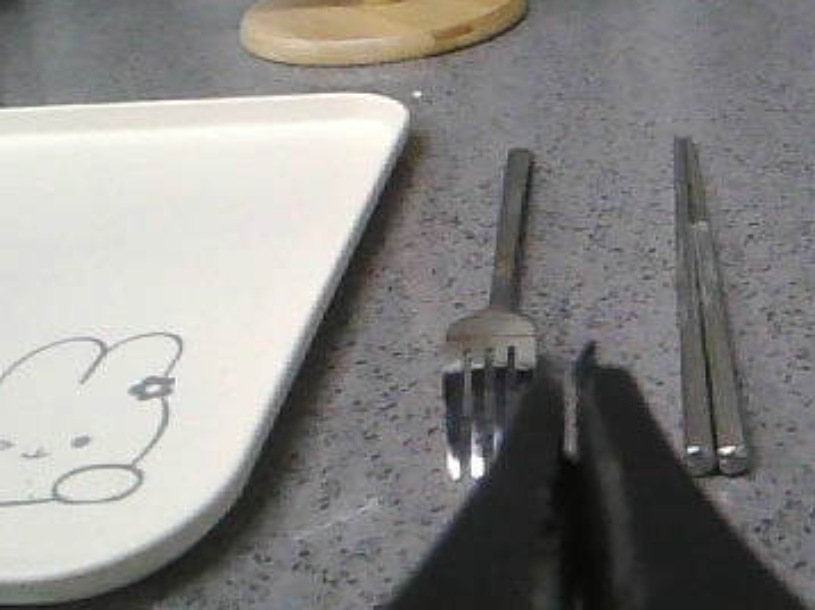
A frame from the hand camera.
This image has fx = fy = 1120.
Distance of the fork near (490, 342) from the gripper fingertips, in inches? Tell me briefly. Something like 6.6 inches.
How far away does the handle near (522, 160) sit from the point where this was shot, in inches? Tell me briefly. That's 16.3 inches.
Is the tray near (87, 290) less than 6.6 inches from where the fingers end? Return a boolean. False
left or right of the jaws: the handle near (522, 160)
Tell me briefly. Left.
